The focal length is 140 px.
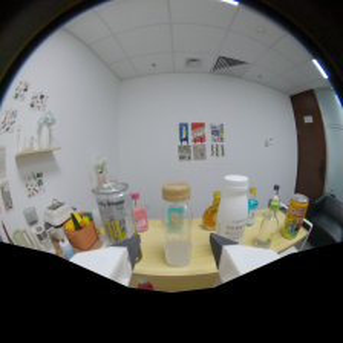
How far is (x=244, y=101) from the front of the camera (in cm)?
178.9

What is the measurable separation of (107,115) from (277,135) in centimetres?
289.2

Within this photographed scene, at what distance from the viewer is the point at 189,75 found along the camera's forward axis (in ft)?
5.80

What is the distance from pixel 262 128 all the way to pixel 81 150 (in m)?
2.64

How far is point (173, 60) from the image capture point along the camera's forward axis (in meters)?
1.39

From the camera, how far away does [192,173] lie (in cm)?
201.7

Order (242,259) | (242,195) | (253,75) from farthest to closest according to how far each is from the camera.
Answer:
(253,75) > (242,195) > (242,259)

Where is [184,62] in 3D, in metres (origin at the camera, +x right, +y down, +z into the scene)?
(0.188, -1.609, 1.431)

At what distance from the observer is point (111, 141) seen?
172.8 cm

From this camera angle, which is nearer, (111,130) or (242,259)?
(242,259)

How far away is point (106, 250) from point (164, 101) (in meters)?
2.12

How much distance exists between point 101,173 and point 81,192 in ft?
1.03

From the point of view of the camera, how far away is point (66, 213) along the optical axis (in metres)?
0.62

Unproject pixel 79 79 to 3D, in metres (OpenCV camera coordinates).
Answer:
(-0.923, -0.934, 0.802)

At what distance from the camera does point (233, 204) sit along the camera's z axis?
0.575 ft

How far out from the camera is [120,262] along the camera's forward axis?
0.236ft

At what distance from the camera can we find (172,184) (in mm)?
178

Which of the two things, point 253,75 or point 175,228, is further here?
point 253,75

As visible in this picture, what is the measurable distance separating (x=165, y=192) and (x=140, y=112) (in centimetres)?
203.8

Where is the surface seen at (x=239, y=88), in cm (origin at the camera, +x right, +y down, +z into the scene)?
(118.4, -147.2, 174.9)

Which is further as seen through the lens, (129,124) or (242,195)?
(129,124)

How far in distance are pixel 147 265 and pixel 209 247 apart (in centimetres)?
12.6

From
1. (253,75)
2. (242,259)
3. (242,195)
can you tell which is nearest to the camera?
(242,259)
